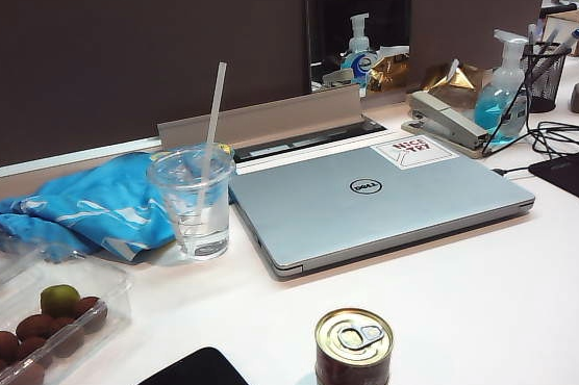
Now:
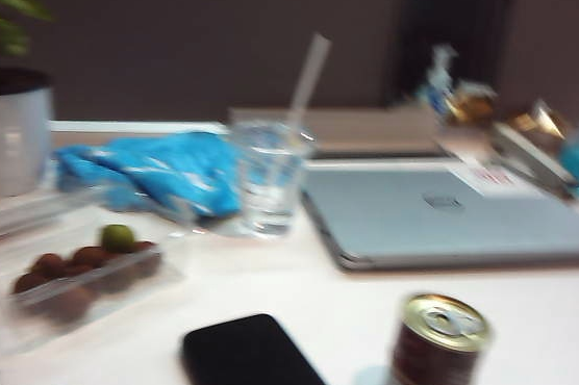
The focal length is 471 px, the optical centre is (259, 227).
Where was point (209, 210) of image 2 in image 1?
[147, 245]
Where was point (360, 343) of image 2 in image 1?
[298, 354]
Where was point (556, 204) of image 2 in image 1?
[470, 163]
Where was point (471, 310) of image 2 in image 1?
[374, 316]
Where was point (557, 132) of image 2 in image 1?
[468, 83]
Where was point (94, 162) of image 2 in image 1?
[28, 215]
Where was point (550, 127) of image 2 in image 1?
[460, 79]
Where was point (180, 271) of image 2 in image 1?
[127, 316]
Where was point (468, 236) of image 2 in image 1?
[388, 219]
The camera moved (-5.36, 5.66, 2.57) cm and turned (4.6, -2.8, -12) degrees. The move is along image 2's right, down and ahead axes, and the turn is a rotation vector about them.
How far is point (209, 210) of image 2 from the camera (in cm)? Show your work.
Match in image 1: (147, 245)
Lens distortion: small
Corrected for the turn = (147, 245) rotated by (-4.6, 2.8, 12) degrees = (165, 261)
Parallax in y = 261 − 210 = 51 px
Pixels from centre = 261 − 227 = 34 px
Depth = (focal length × move down − pixels from centre × move ahead) ÷ parallax = (471 × 5.66 − 34 × 2.57) ÷ 51 = (2665.86 − 87.38) ÷ 51 = 2578.48 ÷ 51 = 50.6 cm
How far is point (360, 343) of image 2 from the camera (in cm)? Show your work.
Match in image 1: (298, 354)
Lens distortion: small
Corrected for the turn = (298, 354) rotated by (-4.6, 2.8, 12) degrees = (290, 404)
Parallax in x = 290 − 360 = -70 px
Pixels from centre = 290 − 259 = 31 px
Depth = (focal length × move right − pixels from centre × move ahead) ÷ parallax = (471 × (-5.36) − 31 × 2.57) ÷ (-70) = (-2524.56 − 79.67) ÷ (-70) = -2604.23 ÷ (-70) = 37.2 cm
